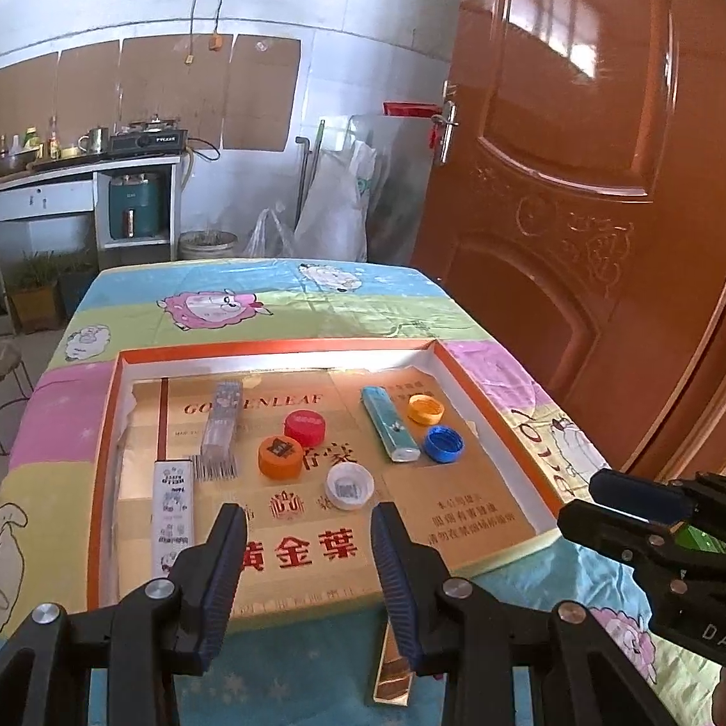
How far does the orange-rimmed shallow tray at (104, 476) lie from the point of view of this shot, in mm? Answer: 219mm
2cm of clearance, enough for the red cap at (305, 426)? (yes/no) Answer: no
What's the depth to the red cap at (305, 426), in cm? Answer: 28.2cm
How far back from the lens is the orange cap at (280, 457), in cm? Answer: 25.4cm
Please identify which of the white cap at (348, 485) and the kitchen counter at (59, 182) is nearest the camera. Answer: the white cap
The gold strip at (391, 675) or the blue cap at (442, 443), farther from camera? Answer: the blue cap
